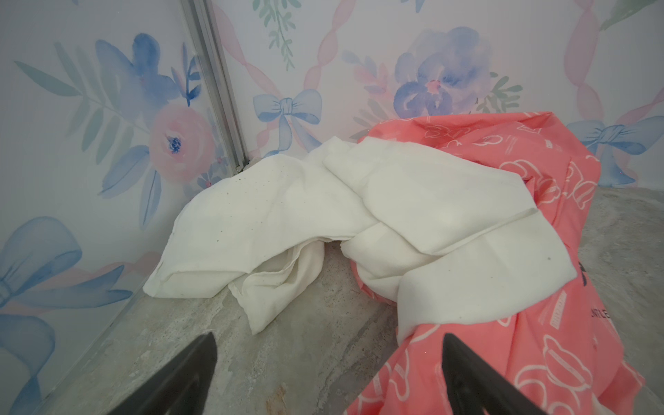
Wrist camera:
From where the camera stands, is the white cloth at x=359, y=209 or the coral-pink bow-print cloth at x=539, y=341 closer? the coral-pink bow-print cloth
From where the camera stands, is point x=390, y=321 or point x=553, y=276 closer? point x=553, y=276
From where the camera stands, is point x=591, y=185 or point x=502, y=325 closer? point x=502, y=325
From where the camera stands, is point x=441, y=275 or point x=381, y=178 closer? point x=441, y=275
At what distance from the camera does point x=57, y=378 appear? ~25 centimetres
Based on this photo, what's the distance between point x=57, y=378 and the white cloth at x=359, y=209? ~37 centimetres
